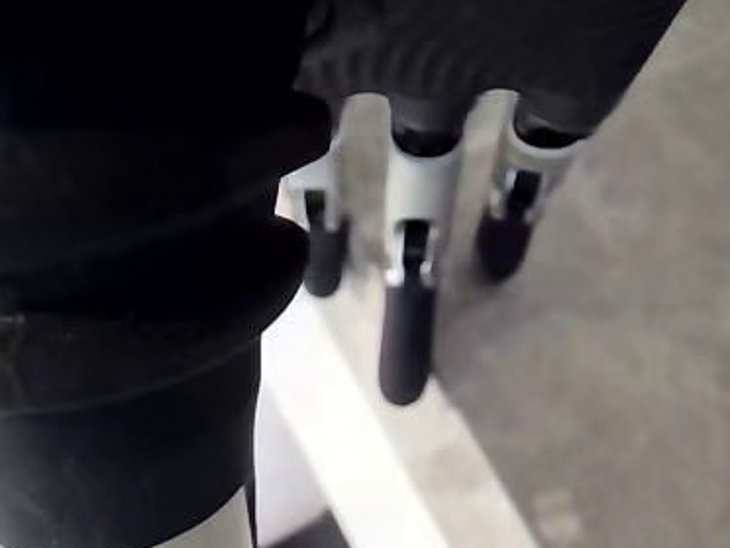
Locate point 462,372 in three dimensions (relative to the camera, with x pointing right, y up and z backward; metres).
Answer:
(0.025, -0.025, -0.149)

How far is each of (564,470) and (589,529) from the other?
0.049ft

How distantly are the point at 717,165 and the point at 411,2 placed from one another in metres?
0.148

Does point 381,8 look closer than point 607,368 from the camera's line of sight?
Yes

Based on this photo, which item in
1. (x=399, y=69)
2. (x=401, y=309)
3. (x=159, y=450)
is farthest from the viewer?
(x=401, y=309)

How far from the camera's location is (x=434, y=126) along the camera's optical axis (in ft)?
0.378

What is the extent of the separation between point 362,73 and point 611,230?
111 mm

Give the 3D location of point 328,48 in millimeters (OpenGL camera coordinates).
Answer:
(-4, 25, -72)

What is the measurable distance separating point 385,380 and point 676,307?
0.275ft

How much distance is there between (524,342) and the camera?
6.04 inches

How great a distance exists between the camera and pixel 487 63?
0.082 m

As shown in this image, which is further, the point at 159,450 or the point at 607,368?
the point at 607,368

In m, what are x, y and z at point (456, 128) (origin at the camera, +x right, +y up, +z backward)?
(0.018, 0.027, -0.119)

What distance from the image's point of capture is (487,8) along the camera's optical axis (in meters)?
0.074

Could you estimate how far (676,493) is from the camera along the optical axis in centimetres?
14.2

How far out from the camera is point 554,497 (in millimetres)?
139

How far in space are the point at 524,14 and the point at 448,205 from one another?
0.058 m

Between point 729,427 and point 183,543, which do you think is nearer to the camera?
point 183,543

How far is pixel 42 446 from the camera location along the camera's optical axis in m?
0.054

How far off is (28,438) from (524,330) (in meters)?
0.124

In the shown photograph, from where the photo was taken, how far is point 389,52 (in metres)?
0.079

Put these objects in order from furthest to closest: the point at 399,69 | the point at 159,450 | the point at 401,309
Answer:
the point at 401,309 → the point at 399,69 → the point at 159,450

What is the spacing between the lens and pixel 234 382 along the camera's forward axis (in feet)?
0.206
